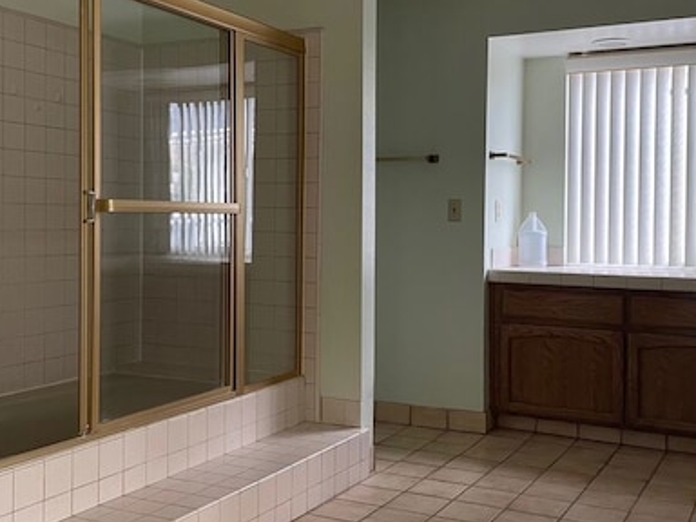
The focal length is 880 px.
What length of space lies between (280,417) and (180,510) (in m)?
0.98

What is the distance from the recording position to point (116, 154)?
2973mm

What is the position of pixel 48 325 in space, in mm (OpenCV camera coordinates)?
(-1102, 235, 3229)

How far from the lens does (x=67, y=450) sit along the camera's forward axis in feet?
8.37

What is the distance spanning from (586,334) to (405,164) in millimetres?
1226

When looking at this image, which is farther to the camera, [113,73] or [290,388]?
[290,388]

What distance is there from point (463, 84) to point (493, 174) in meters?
0.49

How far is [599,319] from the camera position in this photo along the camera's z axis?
4.20 meters

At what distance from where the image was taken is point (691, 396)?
4.03 metres

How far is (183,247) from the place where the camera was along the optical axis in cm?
334

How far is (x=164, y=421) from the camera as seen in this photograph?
9.64 feet

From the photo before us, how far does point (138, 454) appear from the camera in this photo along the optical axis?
2.81 metres

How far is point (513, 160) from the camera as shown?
15.3ft

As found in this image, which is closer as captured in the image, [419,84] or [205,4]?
[205,4]

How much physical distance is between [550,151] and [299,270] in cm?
186

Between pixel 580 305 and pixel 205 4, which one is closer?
pixel 205 4

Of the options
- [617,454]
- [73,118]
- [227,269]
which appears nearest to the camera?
[73,118]

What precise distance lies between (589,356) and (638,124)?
4.22 ft

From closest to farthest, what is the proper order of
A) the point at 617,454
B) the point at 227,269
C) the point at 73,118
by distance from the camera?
the point at 73,118 < the point at 227,269 < the point at 617,454

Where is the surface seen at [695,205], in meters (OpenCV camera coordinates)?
(1.76, -0.28, 4.47)

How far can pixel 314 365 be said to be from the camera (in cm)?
376

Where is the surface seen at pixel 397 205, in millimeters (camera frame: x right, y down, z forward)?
(256, -286, 4523)

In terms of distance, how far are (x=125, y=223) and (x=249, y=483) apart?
3.16 ft
